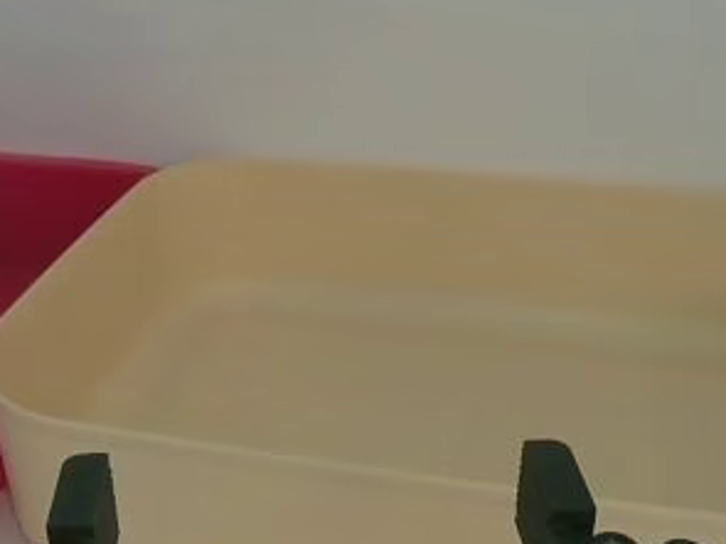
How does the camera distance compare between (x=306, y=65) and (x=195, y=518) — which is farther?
(x=306, y=65)

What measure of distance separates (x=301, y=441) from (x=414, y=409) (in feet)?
0.188

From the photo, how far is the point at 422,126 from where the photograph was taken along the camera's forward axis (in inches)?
19.66

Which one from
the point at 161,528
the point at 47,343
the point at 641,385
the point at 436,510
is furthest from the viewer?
the point at 641,385

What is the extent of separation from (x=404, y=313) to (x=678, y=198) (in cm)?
14.6

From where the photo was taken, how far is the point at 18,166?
516 mm

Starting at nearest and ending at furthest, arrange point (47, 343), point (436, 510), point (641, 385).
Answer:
1. point (436, 510)
2. point (47, 343)
3. point (641, 385)

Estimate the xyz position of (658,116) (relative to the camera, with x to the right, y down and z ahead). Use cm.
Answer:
(14.1, -7.5, 48.2)

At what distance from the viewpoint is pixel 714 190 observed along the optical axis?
19.20 inches

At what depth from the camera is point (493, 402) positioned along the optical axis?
17.78 inches

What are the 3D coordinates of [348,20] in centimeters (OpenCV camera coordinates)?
(-0.8, -12.5, 48.1)

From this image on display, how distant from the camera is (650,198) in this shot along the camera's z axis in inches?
19.18

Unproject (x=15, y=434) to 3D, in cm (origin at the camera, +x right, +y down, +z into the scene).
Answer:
(-11.0, 5.2, 30.1)

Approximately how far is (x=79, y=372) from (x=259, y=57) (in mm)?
189

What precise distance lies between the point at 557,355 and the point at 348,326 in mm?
105

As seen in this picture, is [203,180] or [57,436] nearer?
[57,436]

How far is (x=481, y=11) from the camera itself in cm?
47.1

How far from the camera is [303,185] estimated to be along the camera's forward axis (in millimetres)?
509

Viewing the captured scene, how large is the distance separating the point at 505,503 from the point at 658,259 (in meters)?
0.260

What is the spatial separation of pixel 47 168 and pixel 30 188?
0.016m

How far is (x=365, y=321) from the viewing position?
513 mm

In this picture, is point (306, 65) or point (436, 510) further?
point (306, 65)

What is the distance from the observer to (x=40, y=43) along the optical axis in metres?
0.506
